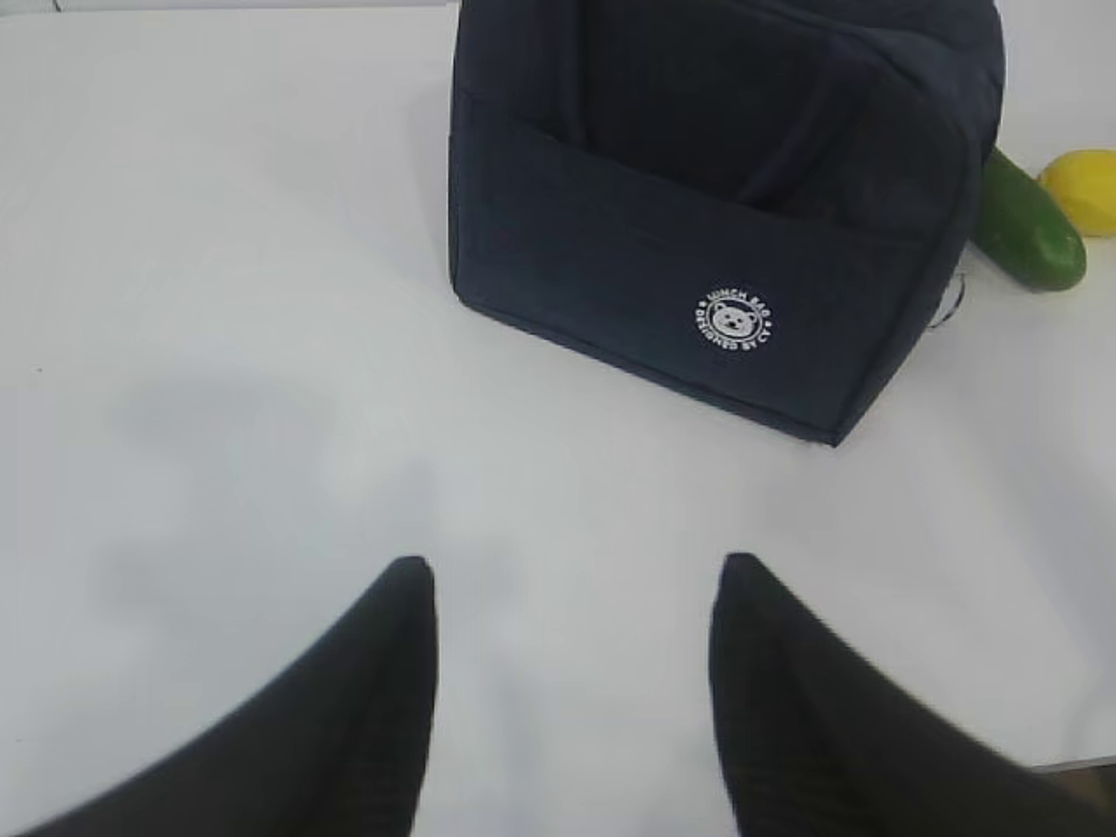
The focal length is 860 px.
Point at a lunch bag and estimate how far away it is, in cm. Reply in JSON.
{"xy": [733, 194], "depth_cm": 34.2}
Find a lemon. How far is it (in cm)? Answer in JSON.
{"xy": [1085, 190], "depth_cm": 51.8}
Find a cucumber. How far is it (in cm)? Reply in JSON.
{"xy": [1029, 229], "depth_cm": 48.3}
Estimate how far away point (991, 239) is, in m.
0.501
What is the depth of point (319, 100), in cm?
56.1
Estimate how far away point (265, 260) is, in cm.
47.2
